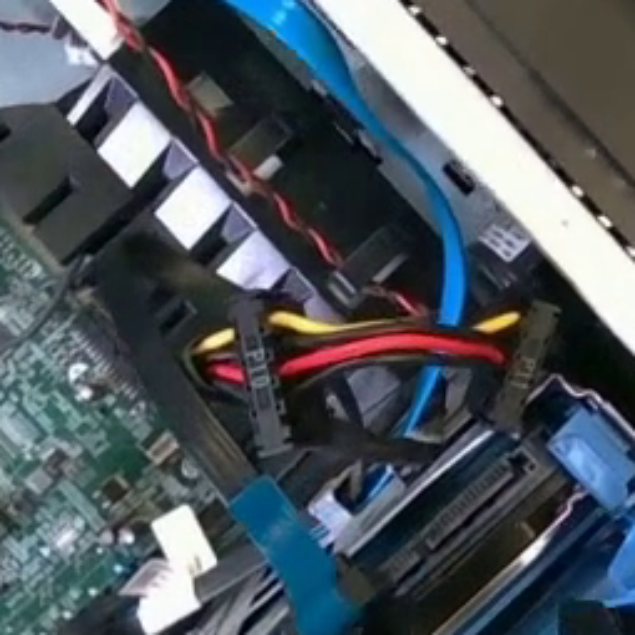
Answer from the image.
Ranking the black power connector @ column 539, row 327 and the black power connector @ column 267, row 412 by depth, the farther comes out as the black power connector @ column 539, row 327.
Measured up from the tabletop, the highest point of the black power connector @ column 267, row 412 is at 8.1 in.
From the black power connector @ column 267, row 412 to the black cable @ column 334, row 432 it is 0.6 in.
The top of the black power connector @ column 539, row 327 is 7.0 in above the tabletop.
